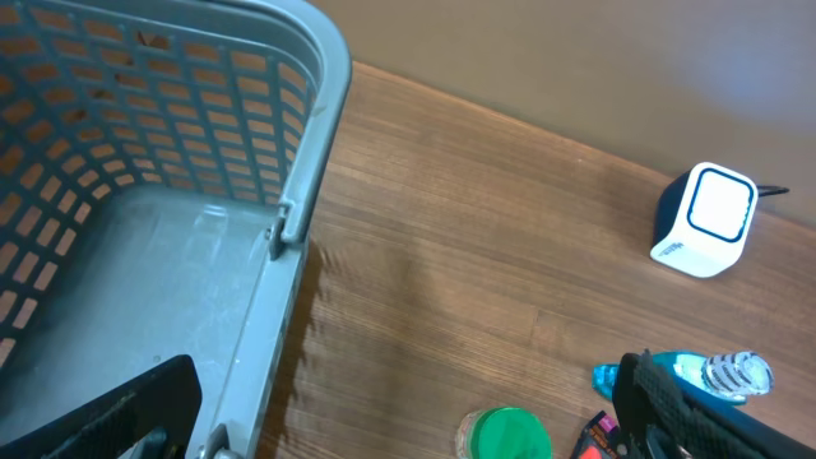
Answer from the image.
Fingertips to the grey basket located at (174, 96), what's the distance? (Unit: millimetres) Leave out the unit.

340

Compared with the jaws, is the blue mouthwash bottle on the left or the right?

right

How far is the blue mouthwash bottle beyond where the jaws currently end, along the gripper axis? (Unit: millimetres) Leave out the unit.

168

